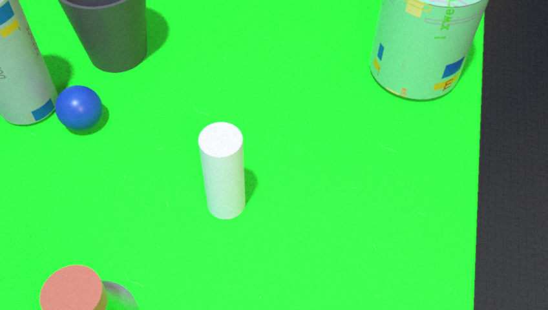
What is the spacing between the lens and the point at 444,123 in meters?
0.545

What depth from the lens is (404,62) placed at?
523mm

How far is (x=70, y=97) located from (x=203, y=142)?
155 mm

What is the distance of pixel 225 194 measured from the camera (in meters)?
0.451

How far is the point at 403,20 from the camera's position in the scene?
0.492 meters

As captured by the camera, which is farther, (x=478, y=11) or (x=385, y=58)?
(x=385, y=58)

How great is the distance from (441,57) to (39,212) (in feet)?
1.178

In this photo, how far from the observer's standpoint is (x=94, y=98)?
514 millimetres

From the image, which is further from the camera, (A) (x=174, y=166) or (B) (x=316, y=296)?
(A) (x=174, y=166)

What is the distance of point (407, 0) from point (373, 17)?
0.502ft

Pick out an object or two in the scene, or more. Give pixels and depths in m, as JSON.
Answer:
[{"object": "cylinder", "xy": [223, 169], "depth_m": 0.423}, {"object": "ball", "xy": [79, 108], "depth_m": 0.503}]

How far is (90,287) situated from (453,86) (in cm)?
39.5

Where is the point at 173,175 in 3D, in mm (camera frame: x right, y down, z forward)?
(-85, 17, 506)

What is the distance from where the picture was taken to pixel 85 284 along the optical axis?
29.6cm

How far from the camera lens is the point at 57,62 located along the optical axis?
0.582 m

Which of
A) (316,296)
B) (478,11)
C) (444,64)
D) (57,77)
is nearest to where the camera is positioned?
(316,296)

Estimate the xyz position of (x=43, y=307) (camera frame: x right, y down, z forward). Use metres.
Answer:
(-0.111, 0.074, 0.288)

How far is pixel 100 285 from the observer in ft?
0.970
